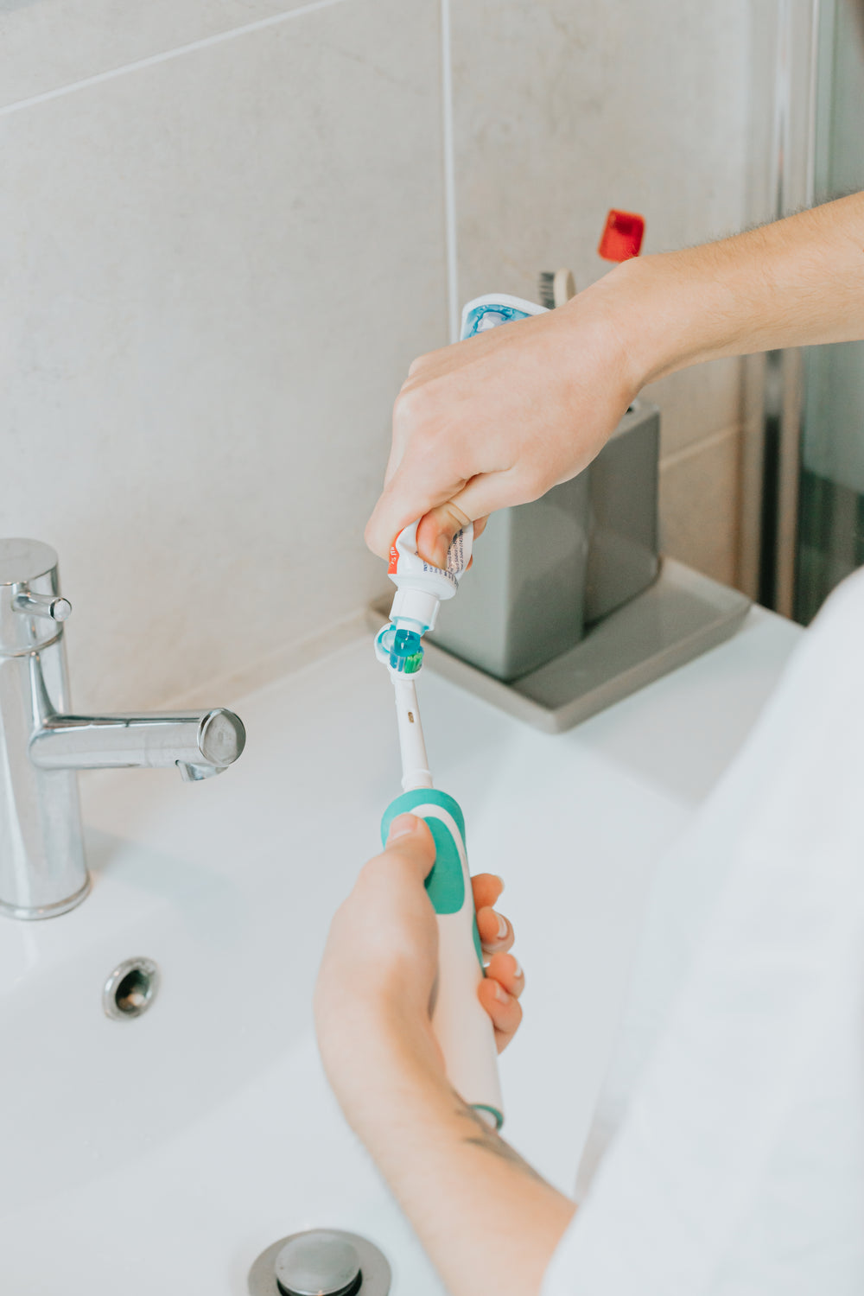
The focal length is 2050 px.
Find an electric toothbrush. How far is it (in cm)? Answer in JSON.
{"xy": [446, 893], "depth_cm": 82.0}
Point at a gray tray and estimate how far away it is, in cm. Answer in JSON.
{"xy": [606, 650], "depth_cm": 119.2}
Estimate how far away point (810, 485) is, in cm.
138.6
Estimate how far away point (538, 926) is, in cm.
108.9
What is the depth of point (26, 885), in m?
1.00
